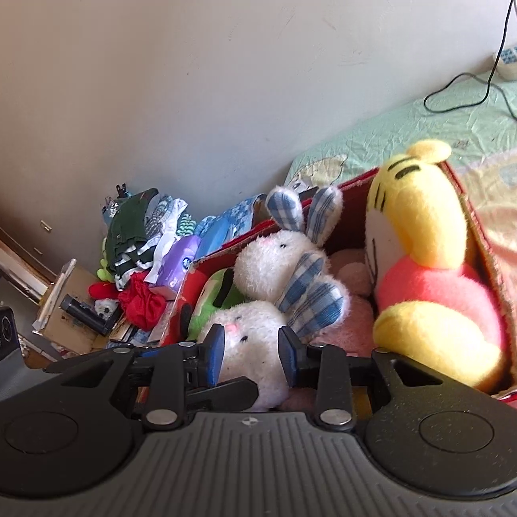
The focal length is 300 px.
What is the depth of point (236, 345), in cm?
18.6
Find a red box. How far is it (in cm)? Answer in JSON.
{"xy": [348, 234], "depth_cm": 26.0}
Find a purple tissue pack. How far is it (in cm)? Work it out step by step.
Position in the image: (176, 263)
Opposite edges: (161, 295), (189, 235)
Apparent size = √((189 - 161)² + (295 - 235)²) = 66 px
Real size ≈ 15.6 cm
Distance = focal length × real size / apparent size = 300 × 15.6 / 66 = 70.9 cm
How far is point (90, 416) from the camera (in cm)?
5.1
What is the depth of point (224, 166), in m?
0.797
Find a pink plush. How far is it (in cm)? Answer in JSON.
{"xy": [457, 289], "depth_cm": 11.1}
